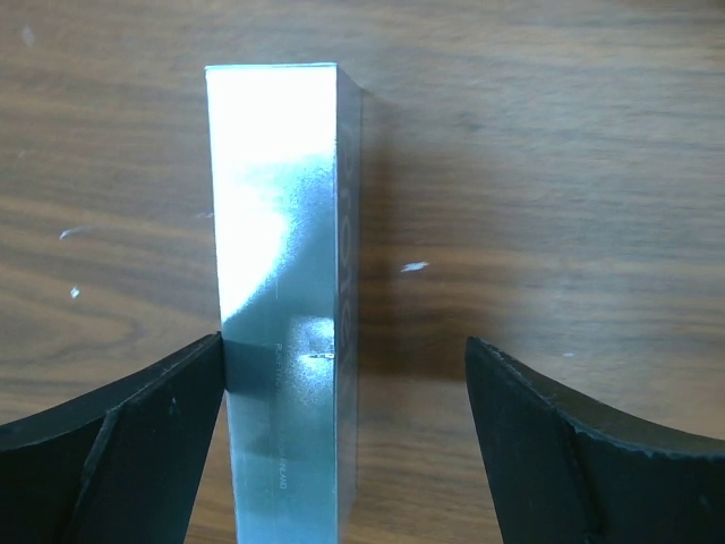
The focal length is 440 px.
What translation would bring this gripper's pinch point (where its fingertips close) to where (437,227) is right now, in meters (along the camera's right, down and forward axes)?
(0.033, -0.042, 0.014)

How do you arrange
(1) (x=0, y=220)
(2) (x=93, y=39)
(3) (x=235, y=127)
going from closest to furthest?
1. (3) (x=235, y=127)
2. (2) (x=93, y=39)
3. (1) (x=0, y=220)

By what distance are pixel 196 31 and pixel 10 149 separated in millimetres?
97

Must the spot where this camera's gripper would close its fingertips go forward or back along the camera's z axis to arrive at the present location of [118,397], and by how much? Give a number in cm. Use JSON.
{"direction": "back", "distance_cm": 5.7}

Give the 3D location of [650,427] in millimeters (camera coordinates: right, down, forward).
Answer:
(50, 27, 78)

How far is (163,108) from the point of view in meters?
0.168

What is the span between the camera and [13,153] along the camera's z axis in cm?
18.3

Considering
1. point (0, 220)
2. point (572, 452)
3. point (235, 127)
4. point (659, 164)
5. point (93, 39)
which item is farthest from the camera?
point (0, 220)

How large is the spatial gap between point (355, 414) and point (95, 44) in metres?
0.175

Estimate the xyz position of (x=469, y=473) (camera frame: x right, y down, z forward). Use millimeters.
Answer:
(42, 83, 185)

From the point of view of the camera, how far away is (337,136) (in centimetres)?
12.1

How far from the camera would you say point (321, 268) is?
128 mm

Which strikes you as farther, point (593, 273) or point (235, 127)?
point (593, 273)

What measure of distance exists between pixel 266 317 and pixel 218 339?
0.064 ft

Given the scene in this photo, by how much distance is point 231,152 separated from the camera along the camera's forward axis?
12.5 cm

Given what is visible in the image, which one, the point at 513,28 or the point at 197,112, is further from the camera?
the point at 197,112

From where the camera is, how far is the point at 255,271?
0.432 ft

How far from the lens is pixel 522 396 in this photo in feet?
0.317

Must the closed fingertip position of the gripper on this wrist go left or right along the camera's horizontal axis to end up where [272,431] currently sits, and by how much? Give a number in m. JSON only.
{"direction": "left", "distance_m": 0.023}

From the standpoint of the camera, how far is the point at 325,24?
0.498ft

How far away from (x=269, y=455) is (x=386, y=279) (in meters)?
0.074

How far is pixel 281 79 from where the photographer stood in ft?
0.388

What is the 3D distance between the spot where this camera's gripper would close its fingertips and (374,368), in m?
0.036

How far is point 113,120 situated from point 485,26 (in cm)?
14.4

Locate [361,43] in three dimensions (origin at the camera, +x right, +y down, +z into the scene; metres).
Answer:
(-0.003, -0.080, 0.151)

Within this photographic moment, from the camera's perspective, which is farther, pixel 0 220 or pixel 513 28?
pixel 0 220

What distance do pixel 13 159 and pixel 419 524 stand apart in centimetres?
23.5
